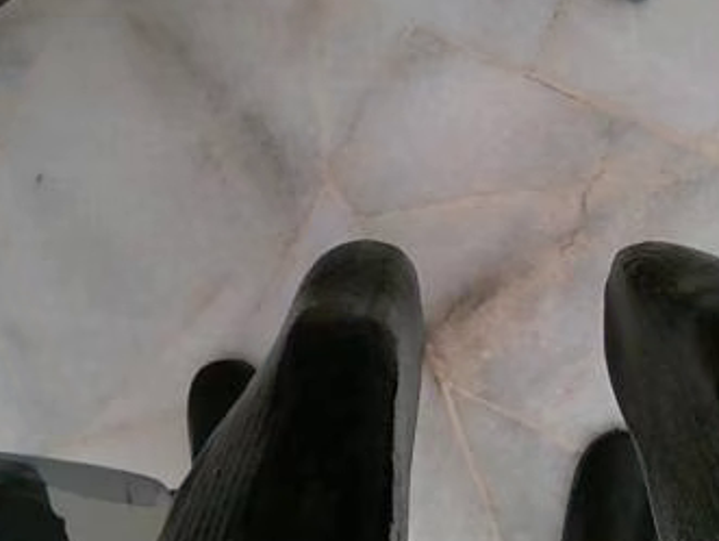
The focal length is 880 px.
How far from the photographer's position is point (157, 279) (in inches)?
29.25

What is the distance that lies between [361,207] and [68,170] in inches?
10.65

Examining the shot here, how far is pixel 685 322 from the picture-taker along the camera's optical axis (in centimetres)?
7.6

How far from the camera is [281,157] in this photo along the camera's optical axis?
0.723 m

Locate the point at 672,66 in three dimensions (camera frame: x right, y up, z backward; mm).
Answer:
(236, 153, -642)

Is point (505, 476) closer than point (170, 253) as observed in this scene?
Yes

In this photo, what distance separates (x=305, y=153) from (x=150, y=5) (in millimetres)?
203

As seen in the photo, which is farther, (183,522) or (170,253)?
(170,253)

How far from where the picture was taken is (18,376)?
77.1cm

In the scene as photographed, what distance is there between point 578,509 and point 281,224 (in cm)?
31.4

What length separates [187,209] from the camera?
2.432 feet

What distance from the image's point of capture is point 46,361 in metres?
0.764

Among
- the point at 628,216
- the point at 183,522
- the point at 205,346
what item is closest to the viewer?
the point at 183,522

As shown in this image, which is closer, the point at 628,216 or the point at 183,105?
the point at 628,216

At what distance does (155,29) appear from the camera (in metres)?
0.766

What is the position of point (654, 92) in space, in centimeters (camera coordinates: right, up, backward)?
(22.2, 13.3, -64.4)

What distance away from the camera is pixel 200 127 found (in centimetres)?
74.5

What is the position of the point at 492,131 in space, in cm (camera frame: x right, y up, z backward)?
(10.4, 10.8, -67.5)

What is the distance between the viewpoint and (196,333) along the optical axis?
72.8 centimetres

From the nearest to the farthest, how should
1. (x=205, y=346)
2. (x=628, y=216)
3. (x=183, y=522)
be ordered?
(x=183, y=522), (x=628, y=216), (x=205, y=346)

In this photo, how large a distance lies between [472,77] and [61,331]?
1.332ft

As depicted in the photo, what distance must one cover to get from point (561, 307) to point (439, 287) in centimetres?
9.3

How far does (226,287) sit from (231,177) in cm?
9.2
